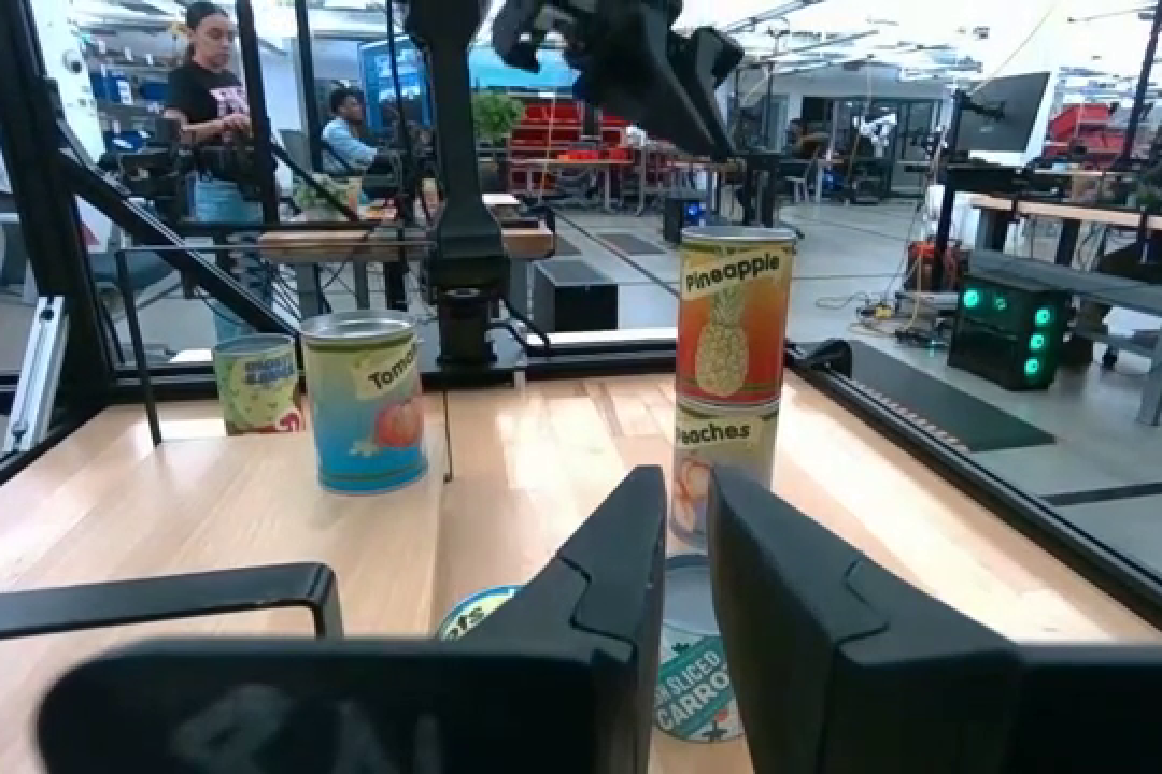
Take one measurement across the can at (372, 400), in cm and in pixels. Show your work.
True size ≈ 6.3 cm
Endpoints: (311, 407), (420, 396)
Size in the image = sqrt((420 - 311)^2 + (407 - 396)^2) = 110 px
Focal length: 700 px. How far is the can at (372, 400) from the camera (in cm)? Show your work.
Depth = focal length * true size / size in the image = 700 * 6.3 / 110 = 40.1 cm
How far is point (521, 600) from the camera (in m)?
0.063
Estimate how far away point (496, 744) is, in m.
0.034
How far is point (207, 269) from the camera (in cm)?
69.1
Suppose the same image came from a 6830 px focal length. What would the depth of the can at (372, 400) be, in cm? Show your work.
Depth = focal length * true size / size in the image = 6830 * 6.3 / 110 = 391.2 cm
